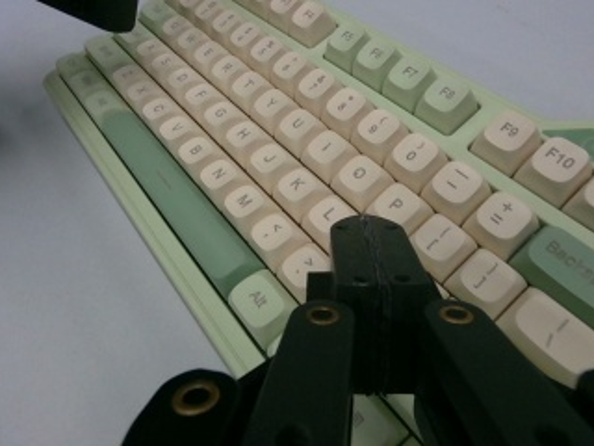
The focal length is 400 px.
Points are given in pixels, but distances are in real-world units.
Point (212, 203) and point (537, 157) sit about 120 mm from each other.
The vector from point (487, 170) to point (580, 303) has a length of 54 mm.
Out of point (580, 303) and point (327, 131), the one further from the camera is point (327, 131).
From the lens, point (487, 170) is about 138 mm away.
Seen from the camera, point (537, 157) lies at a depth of 126 mm.
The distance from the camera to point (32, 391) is 166 mm.
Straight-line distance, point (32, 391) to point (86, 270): 52 mm.
